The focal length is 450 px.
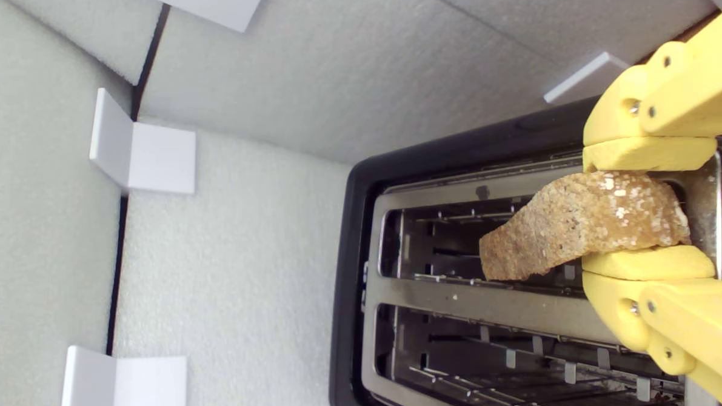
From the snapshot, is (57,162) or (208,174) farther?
(208,174)

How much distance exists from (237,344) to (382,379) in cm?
15.5

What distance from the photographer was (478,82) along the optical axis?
507mm

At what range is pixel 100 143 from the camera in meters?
0.407

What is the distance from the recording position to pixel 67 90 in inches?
15.26

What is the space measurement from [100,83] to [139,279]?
0.645 ft

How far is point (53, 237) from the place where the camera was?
12.93 inches

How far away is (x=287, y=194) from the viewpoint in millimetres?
535

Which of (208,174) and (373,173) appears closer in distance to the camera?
(373,173)

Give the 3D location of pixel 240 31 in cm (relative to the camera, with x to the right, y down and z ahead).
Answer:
(-11.0, -15.6, 40.8)

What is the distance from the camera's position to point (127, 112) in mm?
472

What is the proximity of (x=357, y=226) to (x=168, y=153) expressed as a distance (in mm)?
231

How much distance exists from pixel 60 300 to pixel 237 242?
178mm

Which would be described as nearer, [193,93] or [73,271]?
[73,271]

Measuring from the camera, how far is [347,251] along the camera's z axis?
40.6 centimetres

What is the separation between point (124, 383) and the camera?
355mm

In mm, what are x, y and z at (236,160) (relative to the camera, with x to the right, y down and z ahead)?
(-146, -50, 520)

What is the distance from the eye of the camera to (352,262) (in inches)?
15.66

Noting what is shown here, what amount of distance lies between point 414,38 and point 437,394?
1.048 ft

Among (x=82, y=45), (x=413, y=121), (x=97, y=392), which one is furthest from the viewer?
(x=413, y=121)

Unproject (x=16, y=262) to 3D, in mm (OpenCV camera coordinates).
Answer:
(-230, 40, 290)

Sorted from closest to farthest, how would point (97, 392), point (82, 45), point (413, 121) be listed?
1. point (97, 392)
2. point (82, 45)
3. point (413, 121)

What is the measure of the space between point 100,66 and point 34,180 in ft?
0.540
